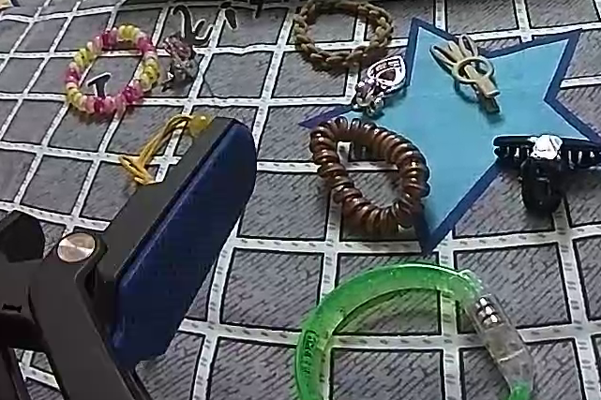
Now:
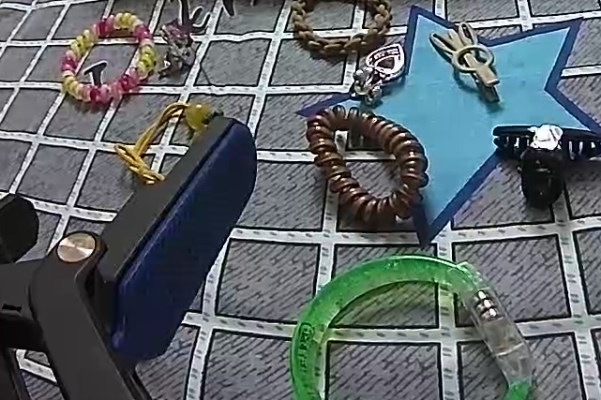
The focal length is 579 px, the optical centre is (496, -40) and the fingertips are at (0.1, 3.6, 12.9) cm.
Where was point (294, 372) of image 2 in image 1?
[299, 379]
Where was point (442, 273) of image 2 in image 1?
[443, 280]
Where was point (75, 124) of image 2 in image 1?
[79, 134]
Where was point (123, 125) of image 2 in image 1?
[127, 137]
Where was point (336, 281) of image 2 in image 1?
[339, 289]
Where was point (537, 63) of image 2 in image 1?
[537, 74]
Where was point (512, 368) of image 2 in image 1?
[513, 373]
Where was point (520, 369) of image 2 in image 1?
[522, 374]
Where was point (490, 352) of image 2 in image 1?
[492, 357]
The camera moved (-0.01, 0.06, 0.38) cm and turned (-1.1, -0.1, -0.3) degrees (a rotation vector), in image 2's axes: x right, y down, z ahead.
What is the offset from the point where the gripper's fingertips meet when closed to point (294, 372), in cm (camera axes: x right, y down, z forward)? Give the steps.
Same point in image 1: (299, 379)
Lens distortion: too large to triangulate
Depth ~ 13.5 cm
Right of the camera ~ -6.1 cm
Down from the camera ~ 12.6 cm
Offset = (right, down, depth) - fingertips = (-6.1, 12.6, 13.5) - (0.1, 3.6, 12.9) = (-6.2, 9.0, 0.6) cm
Between the fingers? no
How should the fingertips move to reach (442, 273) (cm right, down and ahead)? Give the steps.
Same point in image 1: (443, 280)
Lens distortion: too large to triangulate
Depth ~ 17.0 cm
Right of the camera ~ -1.8 cm
Down from the camera ~ 10.3 cm
Offset = (right, down, depth) - fingertips = (-1.8, 10.3, 17.0) - (0.1, 3.6, 12.9) = (-1.9, 6.7, 4.1) cm
Between the fingers? no
